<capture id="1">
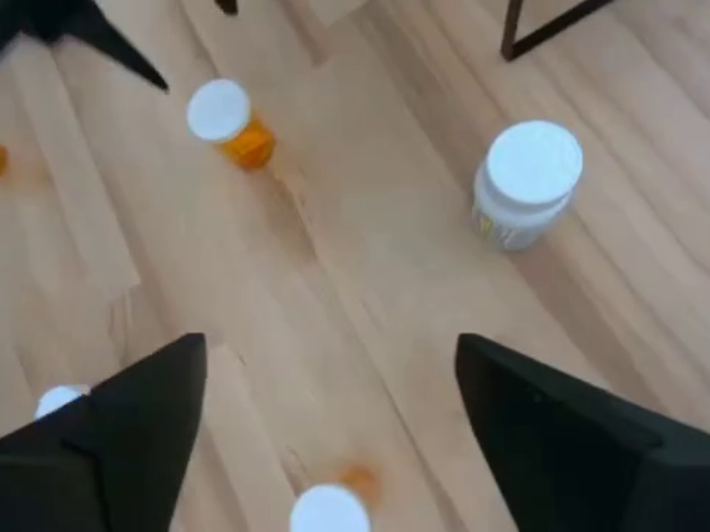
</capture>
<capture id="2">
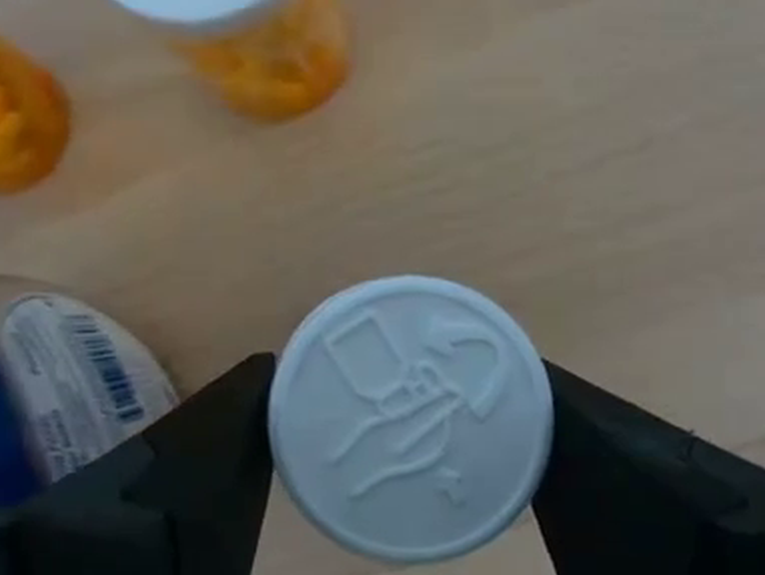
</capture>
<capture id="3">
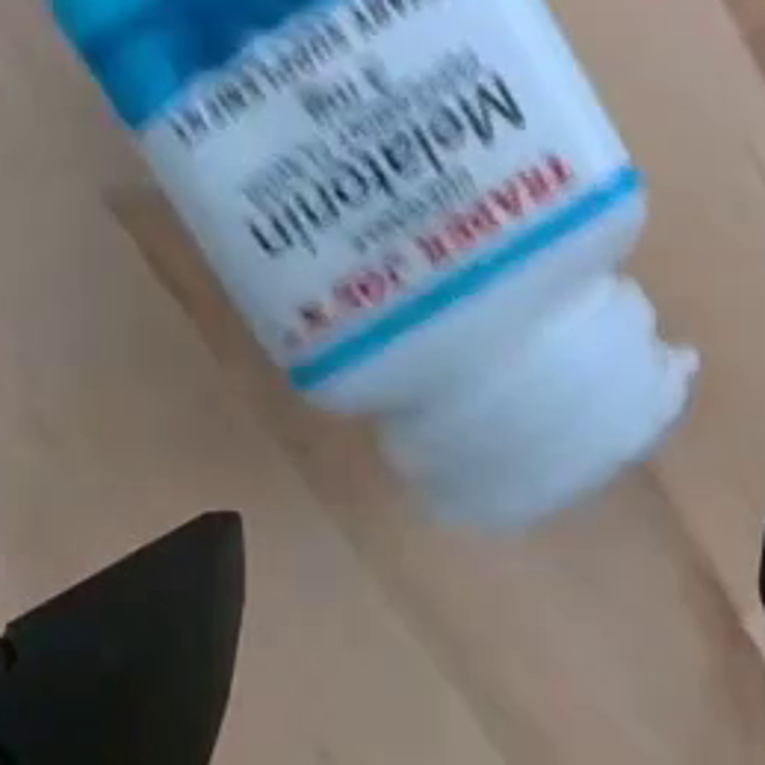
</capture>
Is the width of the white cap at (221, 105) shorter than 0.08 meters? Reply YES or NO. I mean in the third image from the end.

YES

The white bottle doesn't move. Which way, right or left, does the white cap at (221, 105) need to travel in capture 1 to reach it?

right

